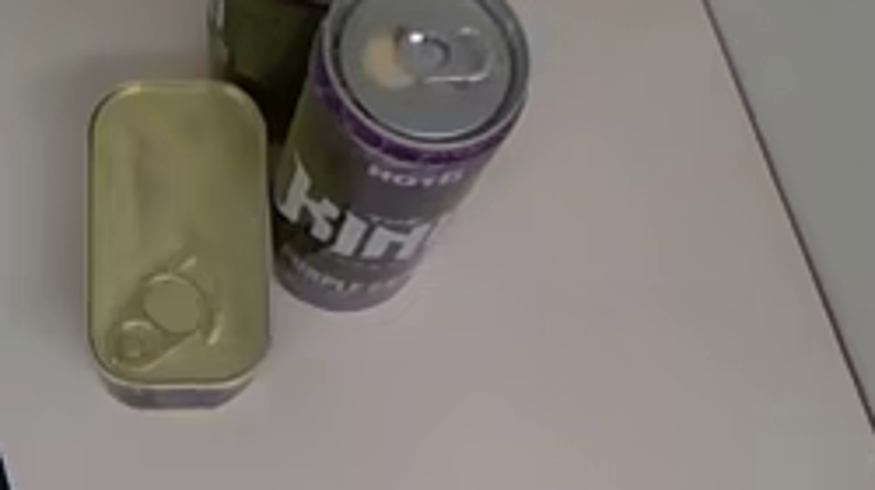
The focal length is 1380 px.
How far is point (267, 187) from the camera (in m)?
0.445
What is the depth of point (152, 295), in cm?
42.3
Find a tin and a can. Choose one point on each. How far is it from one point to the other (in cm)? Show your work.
Tin: pixel (176, 152), depth: about 43.7 cm
Can: pixel (418, 68), depth: about 35.6 cm
Offset in the image plane: about 8.6 cm
Depth offset = 43.7 - 35.6 = 8.1 cm
Straight-line distance = sqrt(offset in the image plane^2 + depth offset^2) = sqrt(8.6^2 + 8.1^2) = 11.8 cm
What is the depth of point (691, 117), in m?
0.553
